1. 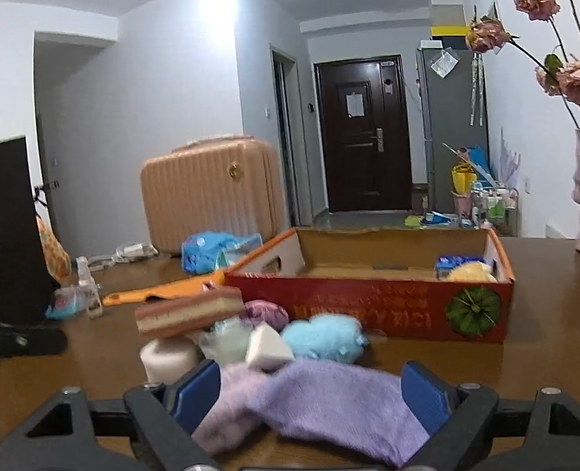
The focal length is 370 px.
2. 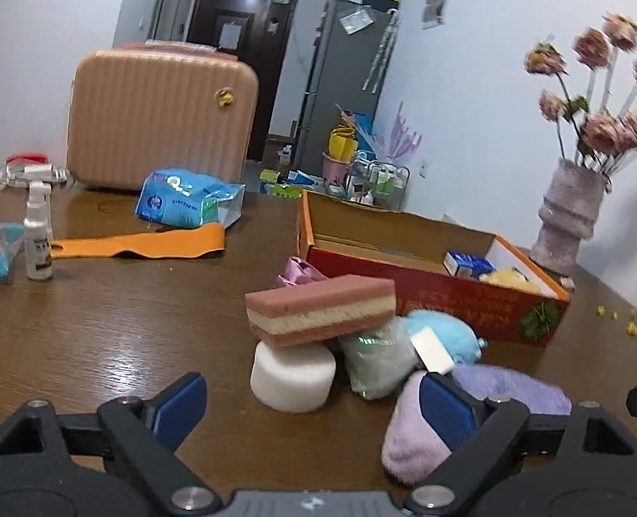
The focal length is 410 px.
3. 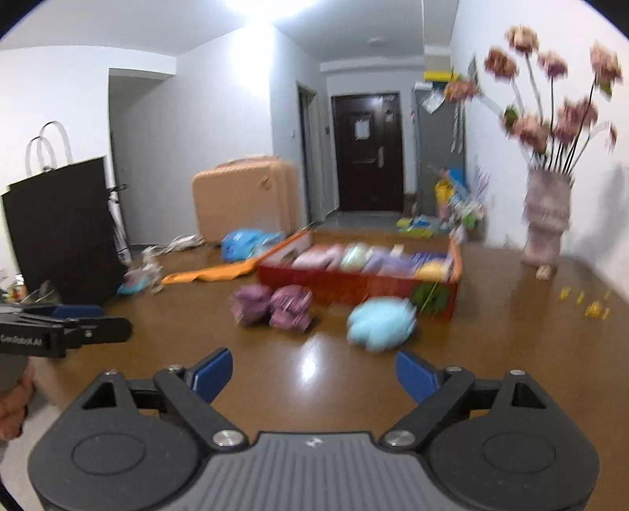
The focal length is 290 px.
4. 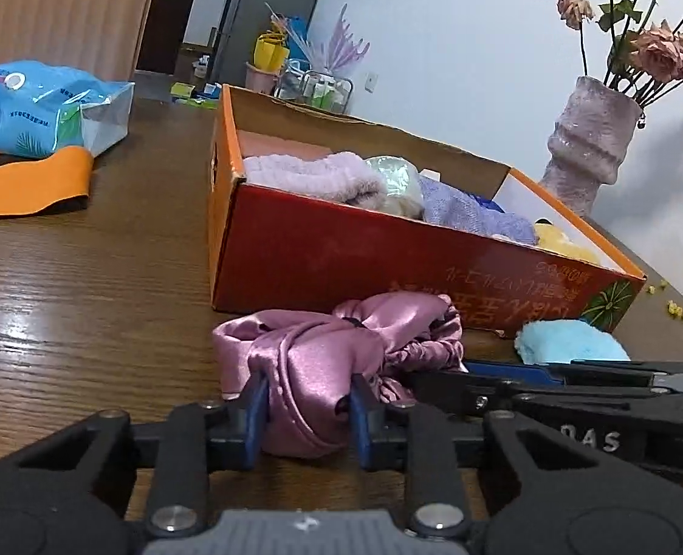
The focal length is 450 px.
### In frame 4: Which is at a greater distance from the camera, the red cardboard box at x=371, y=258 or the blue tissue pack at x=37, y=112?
The blue tissue pack, by depth.

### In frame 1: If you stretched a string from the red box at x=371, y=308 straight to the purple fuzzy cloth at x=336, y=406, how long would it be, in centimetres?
Looks like 16.0 cm.

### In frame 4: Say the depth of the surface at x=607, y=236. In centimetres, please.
That's 78.0 cm.

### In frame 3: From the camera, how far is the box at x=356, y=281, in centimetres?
Estimated at 41.6 cm.

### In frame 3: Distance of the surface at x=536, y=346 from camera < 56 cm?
Yes

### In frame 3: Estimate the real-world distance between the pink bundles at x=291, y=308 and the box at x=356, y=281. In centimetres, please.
Around 10.0 cm.

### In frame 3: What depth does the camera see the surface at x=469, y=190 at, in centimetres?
Somewhere near 245.2 cm.

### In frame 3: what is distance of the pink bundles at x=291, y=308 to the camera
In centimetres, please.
40.9 cm or so.

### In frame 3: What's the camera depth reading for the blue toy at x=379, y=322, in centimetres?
35.6 cm, roughly.

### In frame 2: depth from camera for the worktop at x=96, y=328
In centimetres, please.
It's about 30.6 cm away.

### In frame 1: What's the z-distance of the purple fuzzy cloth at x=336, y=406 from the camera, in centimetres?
The purple fuzzy cloth at x=336, y=406 sits about 23.5 cm away.

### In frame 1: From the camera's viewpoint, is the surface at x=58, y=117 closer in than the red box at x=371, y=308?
No

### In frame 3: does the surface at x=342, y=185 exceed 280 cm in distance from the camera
Yes

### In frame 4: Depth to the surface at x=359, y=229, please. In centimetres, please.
Its depth is about 20.1 cm.

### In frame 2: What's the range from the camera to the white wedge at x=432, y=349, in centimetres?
It's 30.4 cm away.

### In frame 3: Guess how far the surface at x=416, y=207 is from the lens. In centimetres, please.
Somewhere near 314.2 cm.

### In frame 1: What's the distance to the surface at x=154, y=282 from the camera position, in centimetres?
It's roughly 67.8 cm from the lens.

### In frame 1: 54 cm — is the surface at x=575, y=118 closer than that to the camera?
No

